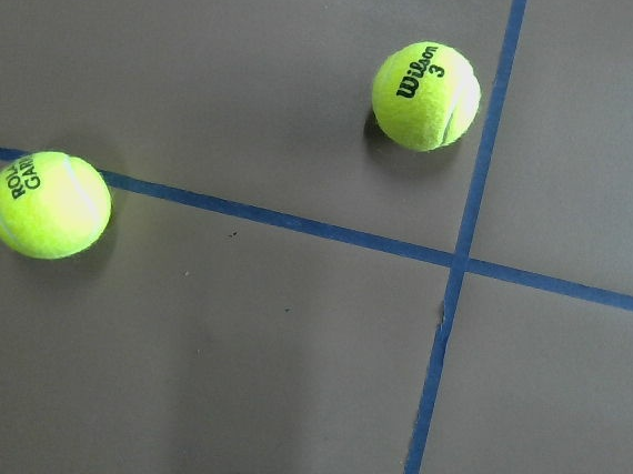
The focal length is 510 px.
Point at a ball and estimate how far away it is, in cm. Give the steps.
Pixel: (56, 199)
Edges: (55, 152), (55, 258)
Apparent span = 258 - 152 = 106 px
Real span ≈ 6.5 cm
Distance from the camera = focal length × real span / apparent span = 510 × 6.5 / 106 = 31.3 cm
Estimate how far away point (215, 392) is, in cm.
35.5
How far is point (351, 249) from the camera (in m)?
0.362
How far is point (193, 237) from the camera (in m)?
0.362
